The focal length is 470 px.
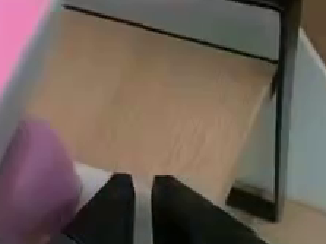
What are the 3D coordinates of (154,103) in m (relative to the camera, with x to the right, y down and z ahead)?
(-0.003, -0.005, 0.131)

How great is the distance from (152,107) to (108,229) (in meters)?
0.06

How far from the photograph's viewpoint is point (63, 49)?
142 mm

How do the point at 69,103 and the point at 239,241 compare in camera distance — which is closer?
the point at 239,241

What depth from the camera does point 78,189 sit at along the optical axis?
11.1cm

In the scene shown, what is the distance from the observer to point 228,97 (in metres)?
0.13

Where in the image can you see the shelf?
(170, 104)

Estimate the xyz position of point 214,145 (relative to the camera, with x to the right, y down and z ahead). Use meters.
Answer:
(0.012, 0.006, 0.123)

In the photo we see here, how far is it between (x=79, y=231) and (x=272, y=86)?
7.8 cm

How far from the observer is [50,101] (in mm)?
135

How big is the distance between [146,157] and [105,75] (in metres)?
0.03

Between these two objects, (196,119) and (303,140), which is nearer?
(196,119)

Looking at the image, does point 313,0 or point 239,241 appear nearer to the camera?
point 239,241

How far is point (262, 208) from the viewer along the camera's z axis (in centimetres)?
24.4

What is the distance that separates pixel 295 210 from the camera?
0.835 feet

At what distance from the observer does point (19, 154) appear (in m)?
0.09

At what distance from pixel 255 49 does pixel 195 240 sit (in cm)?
7.3

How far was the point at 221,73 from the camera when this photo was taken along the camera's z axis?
0.435 feet
